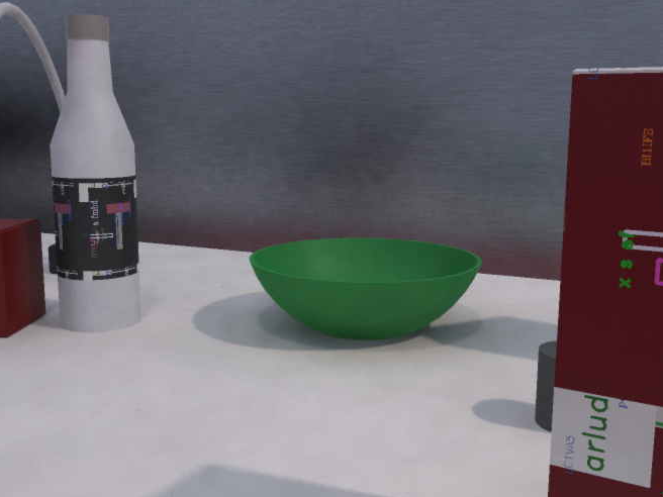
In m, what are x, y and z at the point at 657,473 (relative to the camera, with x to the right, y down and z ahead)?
(0.101, 0.070, 0.225)

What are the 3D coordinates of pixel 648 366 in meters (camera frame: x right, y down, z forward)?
(0.097, 0.036, 0.222)

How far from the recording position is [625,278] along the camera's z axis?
0.725 feet

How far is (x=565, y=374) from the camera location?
0.235m

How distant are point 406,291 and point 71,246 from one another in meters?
0.249

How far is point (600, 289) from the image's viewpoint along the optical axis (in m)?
0.225

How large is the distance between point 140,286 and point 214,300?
0.094 metres

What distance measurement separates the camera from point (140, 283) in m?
0.709

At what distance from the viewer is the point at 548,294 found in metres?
0.671

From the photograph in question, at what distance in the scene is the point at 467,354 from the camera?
50.1cm

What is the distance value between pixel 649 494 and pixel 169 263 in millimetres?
645

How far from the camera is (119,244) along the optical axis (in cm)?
54.8

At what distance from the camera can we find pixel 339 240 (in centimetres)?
64.4

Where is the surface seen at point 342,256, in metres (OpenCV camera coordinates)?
(0.009, 0.007, 0.642)

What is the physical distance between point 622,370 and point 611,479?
0.121ft

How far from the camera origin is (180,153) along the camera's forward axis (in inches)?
41.66

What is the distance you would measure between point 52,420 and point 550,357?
26.4 centimetres
